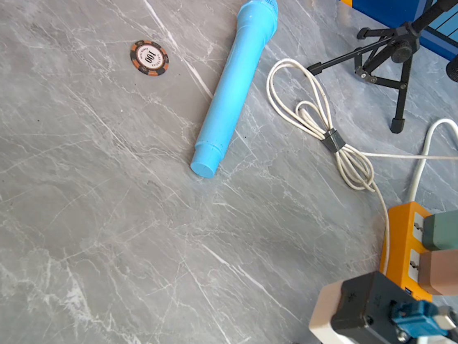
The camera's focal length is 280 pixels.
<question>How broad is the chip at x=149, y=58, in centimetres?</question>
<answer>4.1 cm</answer>
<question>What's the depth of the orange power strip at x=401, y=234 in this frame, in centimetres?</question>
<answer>33.6 cm</answer>
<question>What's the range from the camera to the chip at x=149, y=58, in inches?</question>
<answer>11.5 in</answer>
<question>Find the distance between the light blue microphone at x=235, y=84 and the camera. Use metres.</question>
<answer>0.288 m</answer>
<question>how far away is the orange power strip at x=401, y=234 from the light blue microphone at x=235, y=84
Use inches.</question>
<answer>10.2 in</answer>
